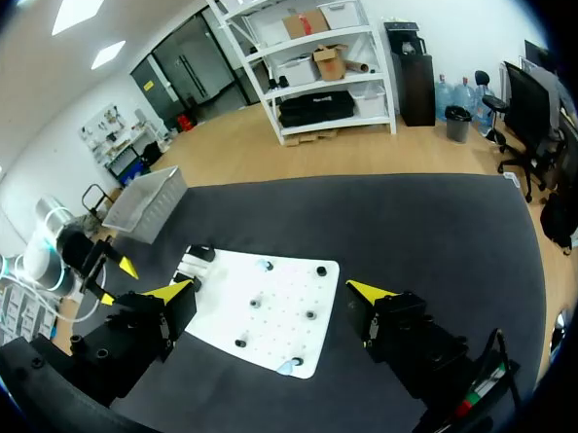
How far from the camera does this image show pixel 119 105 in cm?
283.7

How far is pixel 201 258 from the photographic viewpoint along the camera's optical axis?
0.340 metres

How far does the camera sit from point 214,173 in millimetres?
2187

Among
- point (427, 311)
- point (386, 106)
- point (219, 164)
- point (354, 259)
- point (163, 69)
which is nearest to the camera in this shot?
point (427, 311)

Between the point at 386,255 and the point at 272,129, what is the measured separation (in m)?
2.452

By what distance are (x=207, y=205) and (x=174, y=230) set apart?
10.9cm

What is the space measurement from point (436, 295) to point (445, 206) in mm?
146

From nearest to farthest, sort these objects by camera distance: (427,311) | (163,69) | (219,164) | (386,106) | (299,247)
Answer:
(427,311), (299,247), (386,106), (219,164), (163,69)

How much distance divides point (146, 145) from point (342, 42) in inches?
172.32

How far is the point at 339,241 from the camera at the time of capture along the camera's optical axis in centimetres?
29.6

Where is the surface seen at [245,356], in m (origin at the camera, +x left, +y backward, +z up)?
(0.054, -0.221, -0.185)

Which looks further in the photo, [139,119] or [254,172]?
[139,119]

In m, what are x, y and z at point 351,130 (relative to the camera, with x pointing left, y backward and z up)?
(-0.628, -1.850, 0.841)

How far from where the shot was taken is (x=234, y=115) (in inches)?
136.08

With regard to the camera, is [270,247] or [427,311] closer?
[427,311]

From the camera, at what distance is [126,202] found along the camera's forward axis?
0.612 m

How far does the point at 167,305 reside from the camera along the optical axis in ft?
0.238

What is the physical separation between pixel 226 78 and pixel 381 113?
2991 millimetres

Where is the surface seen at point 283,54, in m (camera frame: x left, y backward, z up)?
(0.028, -1.564, 1.582)

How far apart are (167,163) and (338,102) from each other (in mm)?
3016

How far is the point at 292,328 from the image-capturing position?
232mm

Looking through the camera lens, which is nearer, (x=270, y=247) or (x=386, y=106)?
(x=270, y=247)

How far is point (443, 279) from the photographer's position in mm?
201
